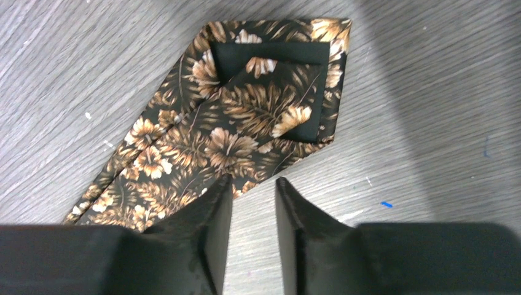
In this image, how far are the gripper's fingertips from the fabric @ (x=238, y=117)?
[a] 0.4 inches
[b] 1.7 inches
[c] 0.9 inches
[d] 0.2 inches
[b]
